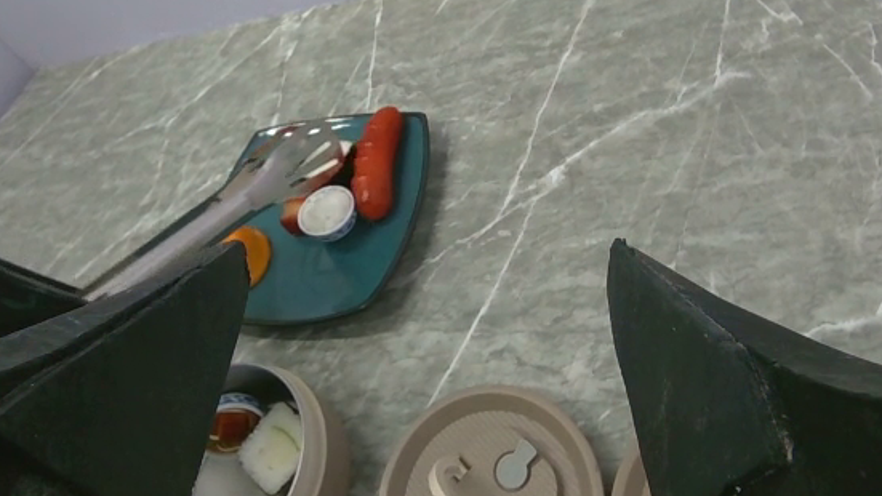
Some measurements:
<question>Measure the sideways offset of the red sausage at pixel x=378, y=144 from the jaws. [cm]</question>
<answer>4.6 left</answer>
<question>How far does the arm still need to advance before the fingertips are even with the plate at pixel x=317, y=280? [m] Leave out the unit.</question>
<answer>0.145</answer>
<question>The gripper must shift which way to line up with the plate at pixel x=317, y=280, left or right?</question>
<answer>left</answer>
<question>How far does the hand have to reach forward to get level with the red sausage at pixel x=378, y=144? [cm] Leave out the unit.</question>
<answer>23.5</answer>
